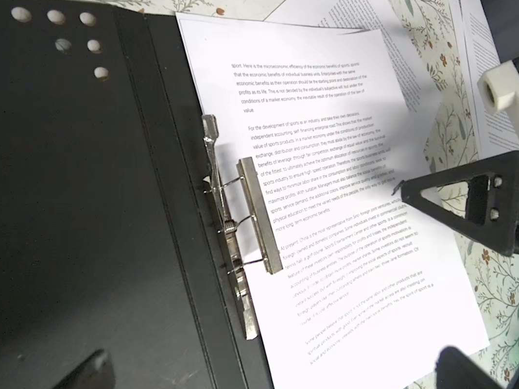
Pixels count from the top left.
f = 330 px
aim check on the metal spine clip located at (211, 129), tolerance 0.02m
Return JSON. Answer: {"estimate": false}
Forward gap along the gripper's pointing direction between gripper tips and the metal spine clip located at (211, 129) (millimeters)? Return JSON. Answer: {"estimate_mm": 128}
